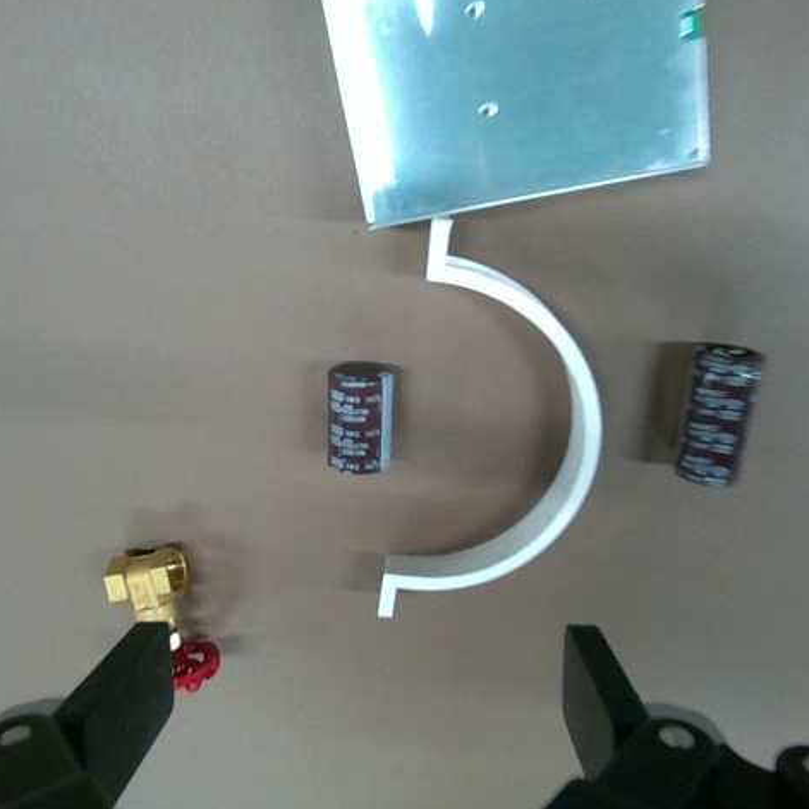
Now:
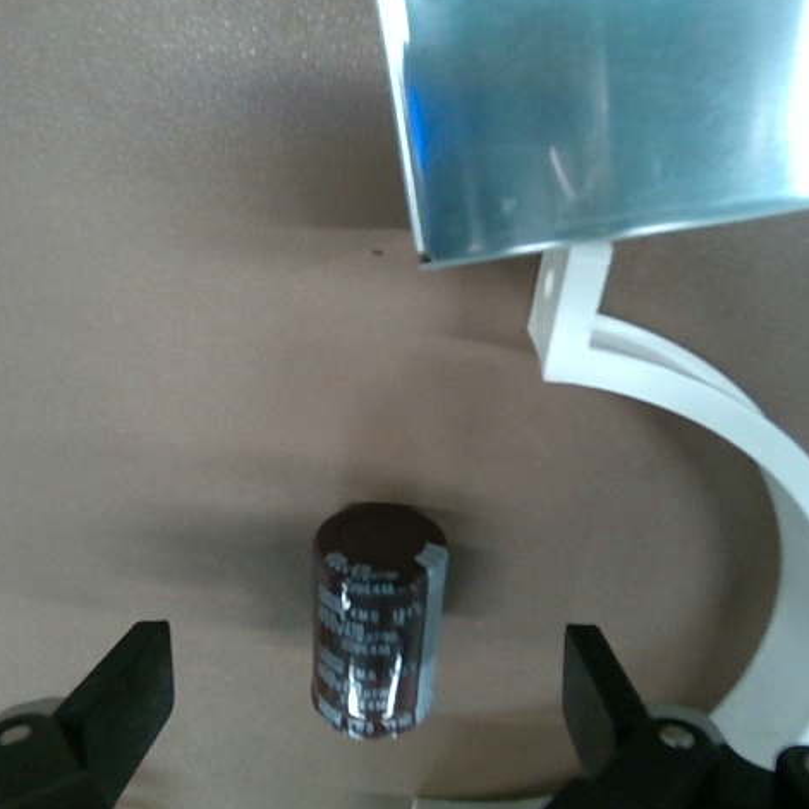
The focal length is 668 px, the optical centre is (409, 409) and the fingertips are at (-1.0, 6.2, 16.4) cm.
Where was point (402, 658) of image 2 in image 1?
[372, 425]
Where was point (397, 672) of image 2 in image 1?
[369, 433]
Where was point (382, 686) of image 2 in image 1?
[362, 441]
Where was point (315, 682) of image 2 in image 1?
[329, 450]
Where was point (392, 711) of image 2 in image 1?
[368, 458]
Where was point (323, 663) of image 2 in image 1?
[333, 433]
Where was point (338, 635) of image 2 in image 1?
[340, 413]
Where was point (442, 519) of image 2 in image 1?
[390, 365]
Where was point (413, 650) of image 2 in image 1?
[376, 421]
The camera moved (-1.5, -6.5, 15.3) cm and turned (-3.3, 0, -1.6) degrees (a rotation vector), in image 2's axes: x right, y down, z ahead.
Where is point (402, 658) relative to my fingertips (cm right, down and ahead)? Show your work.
Match in image 1: (372, 425)
Lens distortion: small
With the camera's turn undone = (372, 425) rotated by (3.3, 0, 1.6) degrees = (372, 385)
Shift in y = 385 - 658 = -273 px
Pixels from centre = 385 - 409 = -24 px
Depth = (focal length * move down - pixels from centre * move ahead) / shift = (668 * (-6.5) - (-24) * 15.3) / (-273) = (-4342 - (-367.2)) / (-273) = -3974.8 / (-273) = 14.6 cm
Right of the camera = (x - centre x) * depth / focal length = (402 - 409) * 14.6 / 668 = -0.2 cm
Down from the camera = (y - centre y) * depth / focal length = (658 - 409) * 14.6 / 668 = 5.4 cm
From the fingertips = (right, down, depth) - fingertips = (-0.2, 5.4, 14.6) - (-1.0, 6.2, 16.4) = (0.8, -0.8, -1.8) cm
Between the fingers? yes
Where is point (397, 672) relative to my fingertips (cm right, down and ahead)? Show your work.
Match in image 1: (369, 433)
Lens distortion: small
With the camera's turn undone = (369, 433) rotated by (3.3, 0, 1.6) degrees = (369, 393)
Shift in y = 393 - 672 = -279 px
Pixels from centre = 393 - 409 = -16 px
Depth = (focal length * move down - pixels from centre * move ahead) / shift = (668 * (-6.5) - (-16) * 15.3) / (-279) = (-4342 - (-244.8)) / (-279) = -4097.2 / (-279) = 14.7 cm
Right of the camera = (x - centre x) * depth / focal length = (397 - 409) * 14.7 / 668 = -0.3 cm
Down from the camera = (y - centre y) * depth / focal length = (672 - 409) * 14.7 / 668 = 5.8 cm
From the fingertips = (right, down, depth) - fingertips = (-0.3, 5.8, 14.7) - (-1.0, 6.2, 16.4) = (0.7, -0.4, -1.7) cm
Between the fingers? yes
